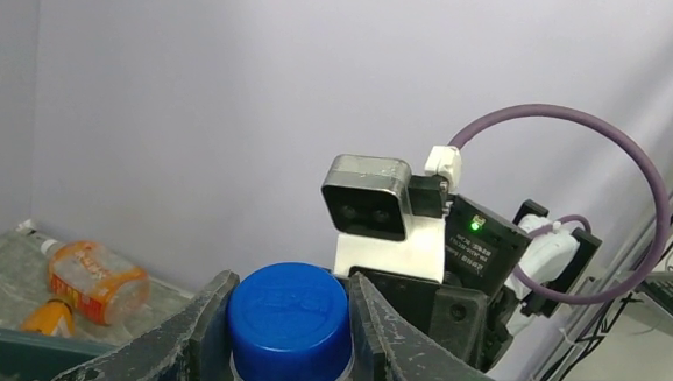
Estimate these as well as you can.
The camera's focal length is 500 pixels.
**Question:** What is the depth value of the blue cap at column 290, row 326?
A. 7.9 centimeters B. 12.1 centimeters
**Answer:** B. 12.1 centimeters

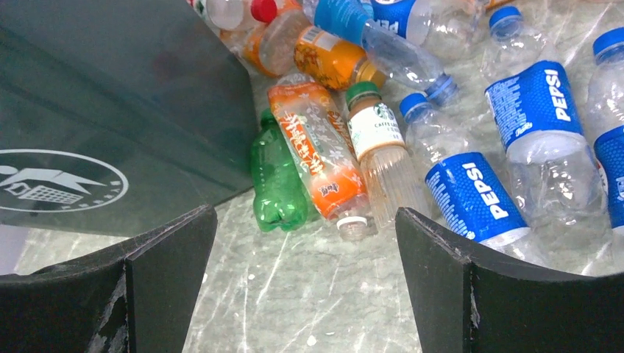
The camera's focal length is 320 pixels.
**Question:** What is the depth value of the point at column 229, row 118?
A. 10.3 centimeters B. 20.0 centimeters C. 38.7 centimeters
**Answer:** C. 38.7 centimeters

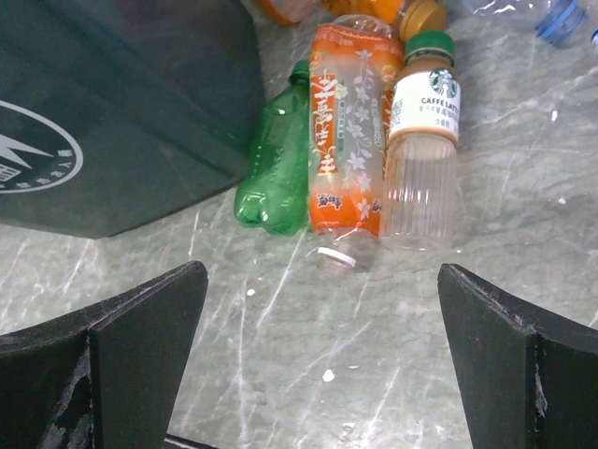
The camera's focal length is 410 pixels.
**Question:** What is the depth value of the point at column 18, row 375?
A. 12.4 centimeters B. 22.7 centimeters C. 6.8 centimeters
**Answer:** C. 6.8 centimeters

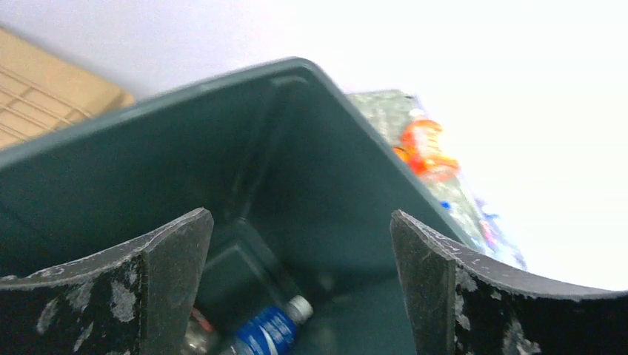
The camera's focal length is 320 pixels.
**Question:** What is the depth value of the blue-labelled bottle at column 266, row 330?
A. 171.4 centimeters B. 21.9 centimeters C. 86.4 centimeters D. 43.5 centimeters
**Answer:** D. 43.5 centimeters

